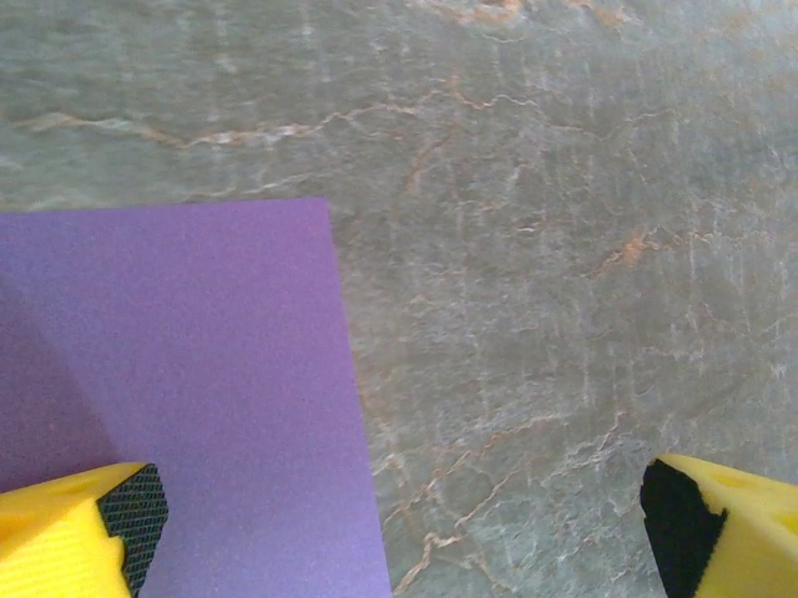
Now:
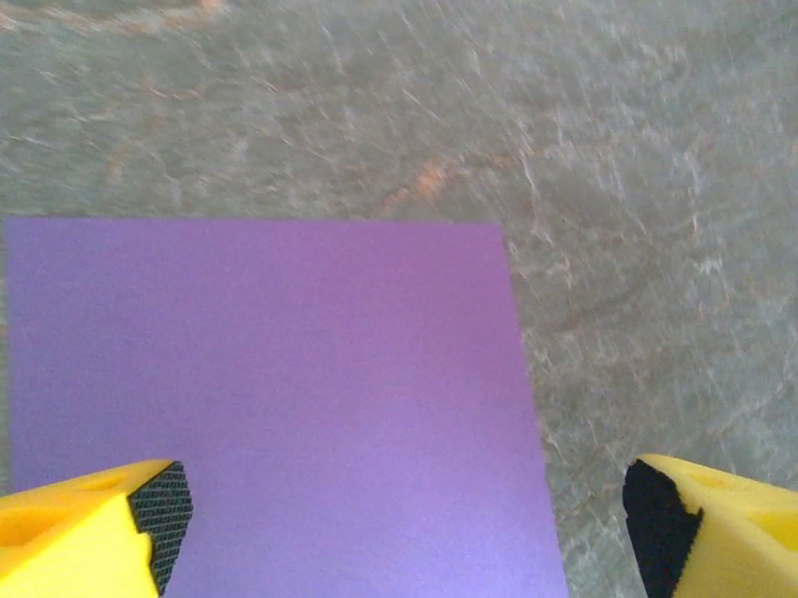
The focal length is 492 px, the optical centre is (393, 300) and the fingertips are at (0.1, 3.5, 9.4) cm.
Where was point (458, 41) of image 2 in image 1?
[668, 108]
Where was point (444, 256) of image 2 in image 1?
[631, 328]
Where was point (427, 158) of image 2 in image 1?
[634, 225]
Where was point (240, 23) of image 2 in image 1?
[528, 36]
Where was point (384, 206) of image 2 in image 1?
[601, 268]
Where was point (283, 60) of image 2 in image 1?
[554, 90]
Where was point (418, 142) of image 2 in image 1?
[630, 206]
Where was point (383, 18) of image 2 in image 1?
[625, 66]
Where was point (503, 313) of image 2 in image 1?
[659, 393]
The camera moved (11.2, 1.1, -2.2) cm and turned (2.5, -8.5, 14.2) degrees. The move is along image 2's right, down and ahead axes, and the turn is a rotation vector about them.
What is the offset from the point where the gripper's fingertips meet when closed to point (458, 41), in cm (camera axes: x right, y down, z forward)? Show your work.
Match in image 1: (668, 108)
Lens distortion: small
Corrected for the turn = (668, 108) rotated by (-2.5, 8.5, -14.2) degrees = (706, 41)
Shift in x = 706 - 458 = 248 px
Pixels from centre = 706 - 393 = 313 px
Depth = (focal length × move right - pixels from centre × move ahead) / shift = (492 × 11.2 - 313 × (-2.2)) / 248 = (5510.4 - (-688.6)) / 248 = 6199 / 248 = 25.0 cm
Right of the camera = (x - centre x) × depth / focal length = (458 - 393) × 25.0 / 492 = 3.3 cm
Down from the camera = (y - centre y) × depth / focal length = (41 - 300) × 25.0 / 492 = -13.2 cm
Offset = (right, down, depth) - fingertips = (3.3, -13.2, 25.0) - (0.1, 3.5, 9.4) = (3.2, -16.7, 15.6) cm
Between the fingers? no
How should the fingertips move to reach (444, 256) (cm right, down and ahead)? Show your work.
Match in image 1: (631, 328)
Lens distortion: small
Corrected for the turn = (631, 328) rotated by (-2.5, 8.5, -14.2) degrees = (731, 279)
Shift in x = 731 - 444 = 287 px
Pixels from centre = 731 - 393 = 338 px
Depth = (focal length × move right - pixels from centre × move ahead) / shift = (492 × 11.2 - 338 × (-2.2)) / 287 = (5510.4 - (-743.6)) / 287 = 6254 / 287 = 21.8 cm
Right of the camera = (x - centre x) × depth / focal length = (444 - 393) × 21.8 / 492 = 2.3 cm
Down from the camera = (y - centre y) × depth / focal length = (256 - 300) × 21.8 / 492 = -1.9 cm
Offset = (right, down, depth) - fingertips = (2.3, -1.9, 21.8) - (0.1, 3.5, 9.4) = (2.2, -5.4, 12.4) cm
Between the fingers? no
